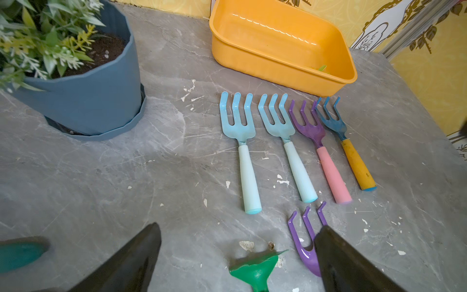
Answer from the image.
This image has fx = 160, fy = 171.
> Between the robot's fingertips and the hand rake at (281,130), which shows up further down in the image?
the robot's fingertips
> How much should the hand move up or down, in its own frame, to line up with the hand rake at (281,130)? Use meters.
down: 0.043 meters
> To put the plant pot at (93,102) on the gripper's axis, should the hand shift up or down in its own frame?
up
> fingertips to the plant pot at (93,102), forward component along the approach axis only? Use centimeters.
11.3 centimeters
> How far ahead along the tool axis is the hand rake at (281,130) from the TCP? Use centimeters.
24.5 centimeters
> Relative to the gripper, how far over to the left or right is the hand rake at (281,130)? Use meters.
right: 0.095 meters
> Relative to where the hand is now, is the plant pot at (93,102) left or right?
left
